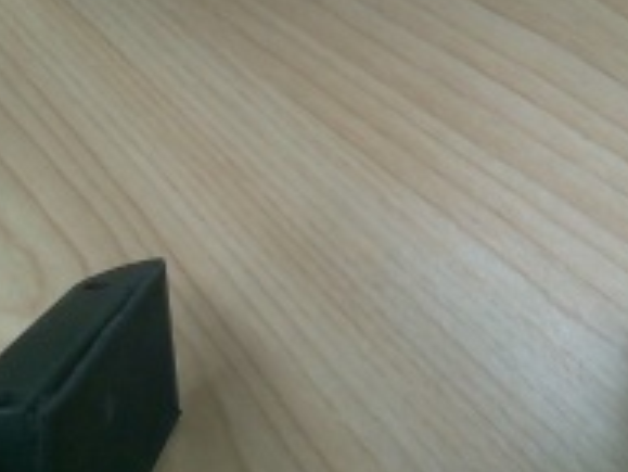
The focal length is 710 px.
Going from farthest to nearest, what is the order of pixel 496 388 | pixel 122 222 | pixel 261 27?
pixel 261 27 → pixel 122 222 → pixel 496 388

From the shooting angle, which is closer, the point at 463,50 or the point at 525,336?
the point at 525,336

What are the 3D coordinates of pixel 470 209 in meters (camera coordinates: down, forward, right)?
(-0.004, 0.116, 0.026)

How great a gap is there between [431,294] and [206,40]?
0.225 ft

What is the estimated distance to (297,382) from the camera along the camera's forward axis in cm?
10.3

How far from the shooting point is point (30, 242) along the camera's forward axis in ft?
0.40

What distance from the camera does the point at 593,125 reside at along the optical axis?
12.3 cm

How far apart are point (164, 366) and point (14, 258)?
0.151 feet

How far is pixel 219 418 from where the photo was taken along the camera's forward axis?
0.10 meters

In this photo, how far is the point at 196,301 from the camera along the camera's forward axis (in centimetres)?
11.2

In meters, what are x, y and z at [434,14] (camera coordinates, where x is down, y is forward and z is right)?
(-0.044, 0.139, 0.024)

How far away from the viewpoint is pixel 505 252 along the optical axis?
11.2 cm

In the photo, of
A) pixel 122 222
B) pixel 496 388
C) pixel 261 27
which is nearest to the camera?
pixel 496 388

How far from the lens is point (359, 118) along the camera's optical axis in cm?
12.7

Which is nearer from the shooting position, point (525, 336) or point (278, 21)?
point (525, 336)

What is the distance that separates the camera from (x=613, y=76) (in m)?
0.13

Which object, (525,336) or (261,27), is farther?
(261,27)

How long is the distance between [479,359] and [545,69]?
0.06 meters

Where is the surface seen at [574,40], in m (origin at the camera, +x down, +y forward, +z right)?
(-0.038, 0.133, 0.050)

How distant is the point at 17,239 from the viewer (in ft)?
0.40

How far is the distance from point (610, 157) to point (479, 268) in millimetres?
32

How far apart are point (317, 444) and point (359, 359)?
0.01 metres
